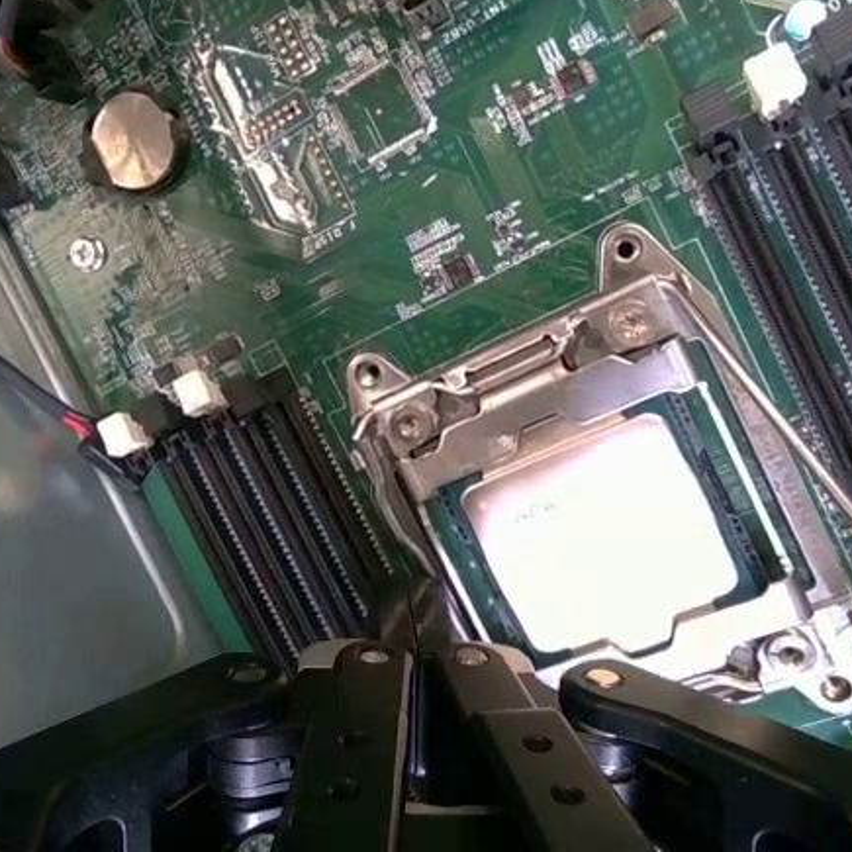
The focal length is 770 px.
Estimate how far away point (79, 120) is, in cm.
17.0
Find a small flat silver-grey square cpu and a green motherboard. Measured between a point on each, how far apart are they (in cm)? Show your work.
Small flat silver-grey square cpu: pixel (606, 535), depth ≈ 14.8 cm
Green motherboard: pixel (504, 185), depth ≈ 14.8 cm
Gap in the image plane ≈ 7.0 cm
Depth gap = 14.8 − 14.8 = 0.0 cm
Total distance = √(gap in the image plane² + depth gap²) = √(7.0² + 0.0²) = 7.0 cm
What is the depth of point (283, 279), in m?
0.16
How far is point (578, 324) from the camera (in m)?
0.14
